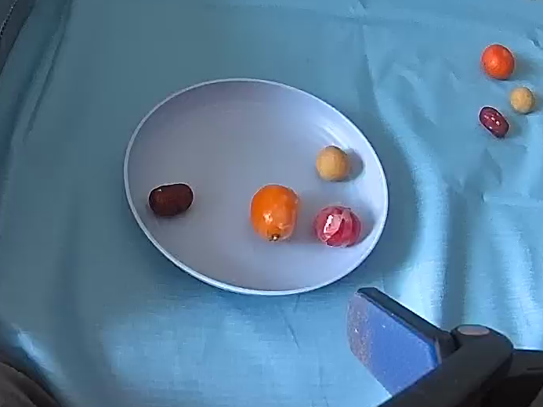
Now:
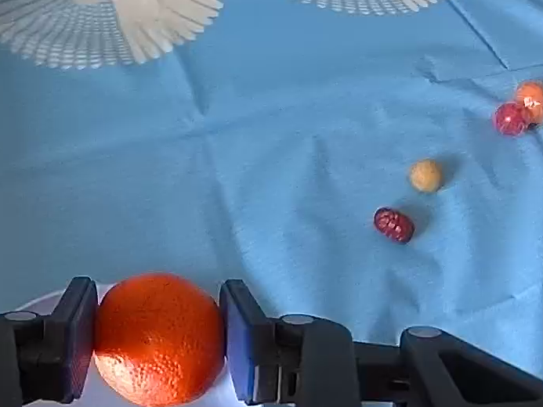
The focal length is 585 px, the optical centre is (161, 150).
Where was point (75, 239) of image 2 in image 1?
[252, 59]
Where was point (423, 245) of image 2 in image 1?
[512, 143]
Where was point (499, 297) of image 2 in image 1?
out of view
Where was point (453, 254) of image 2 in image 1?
[532, 157]
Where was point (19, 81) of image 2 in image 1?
out of view
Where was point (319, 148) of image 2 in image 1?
[445, 58]
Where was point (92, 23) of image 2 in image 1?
out of view
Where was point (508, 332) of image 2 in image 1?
out of view
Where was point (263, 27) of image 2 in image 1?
out of view
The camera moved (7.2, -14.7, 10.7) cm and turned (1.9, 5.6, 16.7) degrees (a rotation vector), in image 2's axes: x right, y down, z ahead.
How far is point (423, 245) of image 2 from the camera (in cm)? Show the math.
In image 1: (512, 143)
Lens distortion: too large to triangulate
Estimated depth ≈ 39.6 cm
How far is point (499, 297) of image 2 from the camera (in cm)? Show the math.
In image 1: out of view, so can't triangulate
Estimated depth ≈ 35.9 cm
